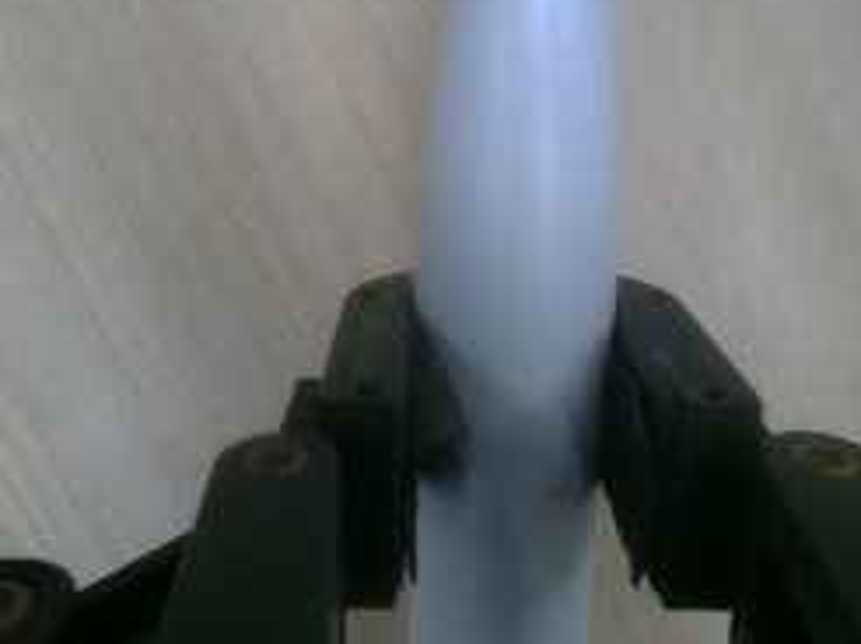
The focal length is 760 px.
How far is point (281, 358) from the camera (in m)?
0.128
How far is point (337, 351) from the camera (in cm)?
8.2
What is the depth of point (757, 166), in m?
0.124
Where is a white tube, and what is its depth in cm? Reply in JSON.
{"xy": [512, 274], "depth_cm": 8.3}
